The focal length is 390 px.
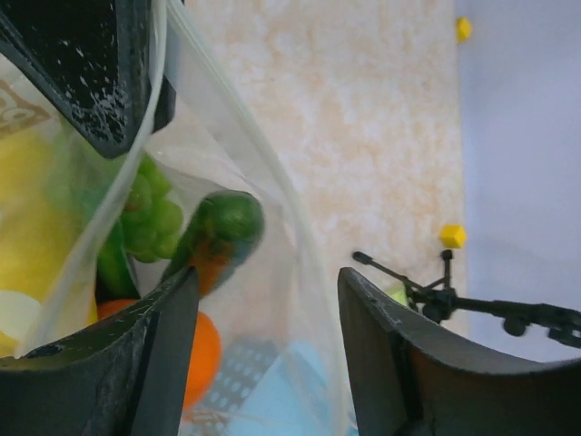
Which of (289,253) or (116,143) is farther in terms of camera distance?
(289,253)

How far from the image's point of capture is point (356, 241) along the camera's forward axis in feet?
1.565

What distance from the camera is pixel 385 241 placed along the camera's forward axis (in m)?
0.510

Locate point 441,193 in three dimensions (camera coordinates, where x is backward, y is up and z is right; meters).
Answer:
(-0.593, 0.036, 0.226)

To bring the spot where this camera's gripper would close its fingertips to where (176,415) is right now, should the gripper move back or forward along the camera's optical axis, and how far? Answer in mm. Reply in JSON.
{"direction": "back", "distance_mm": 38}

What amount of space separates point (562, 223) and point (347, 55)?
0.381m

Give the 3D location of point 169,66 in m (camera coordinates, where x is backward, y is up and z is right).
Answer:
(-0.098, 0.038, -0.031)

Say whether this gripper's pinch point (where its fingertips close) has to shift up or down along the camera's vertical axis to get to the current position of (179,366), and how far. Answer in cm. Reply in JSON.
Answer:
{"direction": "down", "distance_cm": 2.2}

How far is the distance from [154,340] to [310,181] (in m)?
0.357

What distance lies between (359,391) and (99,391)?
7.5 cm

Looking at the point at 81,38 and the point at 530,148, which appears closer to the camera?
the point at 81,38

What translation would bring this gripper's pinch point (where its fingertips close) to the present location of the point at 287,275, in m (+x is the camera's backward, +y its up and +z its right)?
(-0.262, -0.039, 0.005)

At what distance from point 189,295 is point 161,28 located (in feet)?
0.257

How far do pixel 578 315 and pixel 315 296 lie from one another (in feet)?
0.828

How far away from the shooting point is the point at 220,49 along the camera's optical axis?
0.373 metres

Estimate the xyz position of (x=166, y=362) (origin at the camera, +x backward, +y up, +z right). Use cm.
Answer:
(-10.0, -3.7, -3.2)

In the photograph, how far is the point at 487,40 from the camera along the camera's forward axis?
0.628 m

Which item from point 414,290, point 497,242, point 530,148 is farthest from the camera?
point 497,242

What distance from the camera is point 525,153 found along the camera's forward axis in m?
0.591

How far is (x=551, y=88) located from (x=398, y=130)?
0.765 feet

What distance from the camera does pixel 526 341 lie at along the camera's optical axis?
1.943ft

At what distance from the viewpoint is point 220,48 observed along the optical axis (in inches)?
14.70

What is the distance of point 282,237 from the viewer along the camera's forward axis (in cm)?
41.0

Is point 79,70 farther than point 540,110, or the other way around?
point 540,110

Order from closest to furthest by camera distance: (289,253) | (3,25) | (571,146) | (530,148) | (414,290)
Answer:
(3,25)
(289,253)
(414,290)
(571,146)
(530,148)

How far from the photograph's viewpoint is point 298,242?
420mm

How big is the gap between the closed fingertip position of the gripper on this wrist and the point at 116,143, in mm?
75
